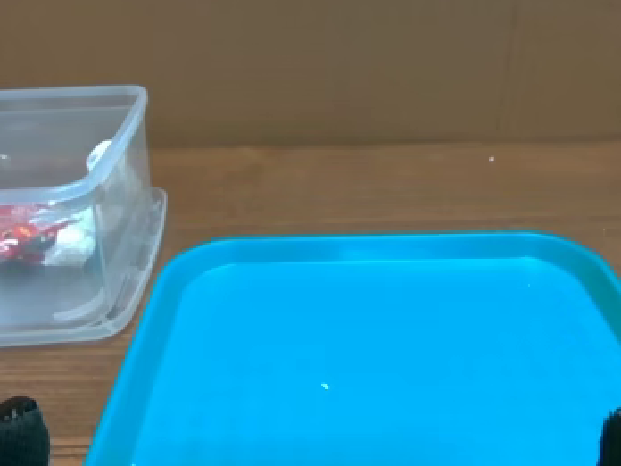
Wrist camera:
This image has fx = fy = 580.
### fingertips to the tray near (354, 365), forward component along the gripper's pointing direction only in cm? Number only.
19

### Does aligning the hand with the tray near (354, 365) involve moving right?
yes

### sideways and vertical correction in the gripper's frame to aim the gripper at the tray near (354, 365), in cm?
right by 2, then down by 15

